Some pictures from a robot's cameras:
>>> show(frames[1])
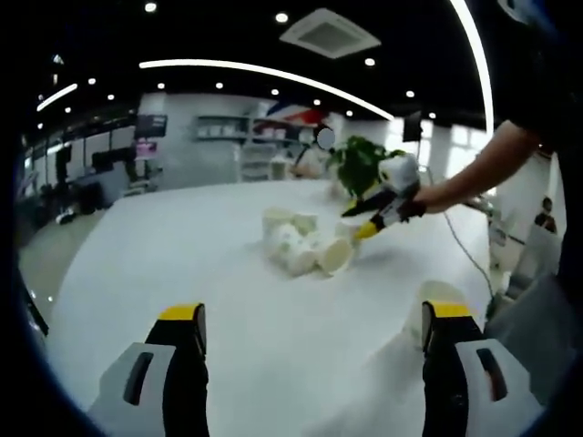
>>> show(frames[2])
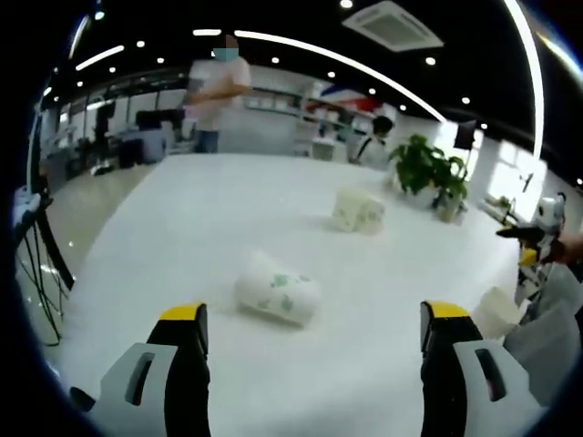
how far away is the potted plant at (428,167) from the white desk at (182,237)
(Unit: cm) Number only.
80.5
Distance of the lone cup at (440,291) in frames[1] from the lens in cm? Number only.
19.6
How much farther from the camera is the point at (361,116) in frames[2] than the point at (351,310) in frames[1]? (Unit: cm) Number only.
488.0
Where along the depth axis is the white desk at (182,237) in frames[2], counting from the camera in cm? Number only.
29.3
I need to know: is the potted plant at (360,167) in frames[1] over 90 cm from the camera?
no
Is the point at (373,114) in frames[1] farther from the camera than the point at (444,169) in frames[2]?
yes
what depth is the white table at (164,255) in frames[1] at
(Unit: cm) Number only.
32.7
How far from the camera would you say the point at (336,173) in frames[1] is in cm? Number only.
83.2
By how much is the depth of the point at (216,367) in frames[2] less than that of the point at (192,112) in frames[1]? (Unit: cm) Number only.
341.9
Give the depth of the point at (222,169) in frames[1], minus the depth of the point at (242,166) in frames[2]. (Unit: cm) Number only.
25.0
